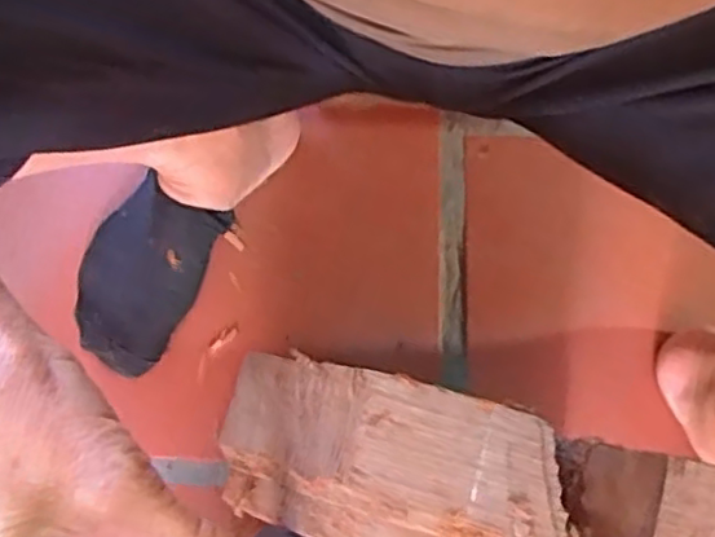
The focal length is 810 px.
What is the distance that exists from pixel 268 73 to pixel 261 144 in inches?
5.72

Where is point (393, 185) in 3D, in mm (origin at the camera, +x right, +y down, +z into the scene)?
(25, -62, 625)

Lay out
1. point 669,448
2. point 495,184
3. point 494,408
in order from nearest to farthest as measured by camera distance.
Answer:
point 494,408 < point 669,448 < point 495,184

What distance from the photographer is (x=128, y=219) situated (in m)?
0.56

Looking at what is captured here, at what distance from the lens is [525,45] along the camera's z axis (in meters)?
0.33

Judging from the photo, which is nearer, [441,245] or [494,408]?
[494,408]

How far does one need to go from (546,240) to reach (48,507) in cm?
48.5

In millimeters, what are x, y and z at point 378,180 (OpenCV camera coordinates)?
(14, -66, 624)

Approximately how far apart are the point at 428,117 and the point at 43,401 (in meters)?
0.47

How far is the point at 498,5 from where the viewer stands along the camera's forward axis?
0.998ft

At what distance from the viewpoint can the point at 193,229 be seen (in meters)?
0.54

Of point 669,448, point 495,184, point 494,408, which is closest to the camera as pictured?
point 494,408

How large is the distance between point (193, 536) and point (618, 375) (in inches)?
17.28

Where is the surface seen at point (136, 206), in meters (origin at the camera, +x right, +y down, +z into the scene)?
(-0.157, -0.043, 0.561)

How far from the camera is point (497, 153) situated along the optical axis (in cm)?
64.2

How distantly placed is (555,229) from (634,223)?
0.189 ft

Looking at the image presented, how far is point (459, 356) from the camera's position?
59.9 centimetres

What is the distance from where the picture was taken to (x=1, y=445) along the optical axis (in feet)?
0.67

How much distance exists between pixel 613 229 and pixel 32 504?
1.698 ft

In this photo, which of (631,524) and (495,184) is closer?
(631,524)

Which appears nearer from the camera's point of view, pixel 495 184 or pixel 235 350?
pixel 235 350

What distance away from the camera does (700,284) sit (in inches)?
24.27

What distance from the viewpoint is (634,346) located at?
606 millimetres
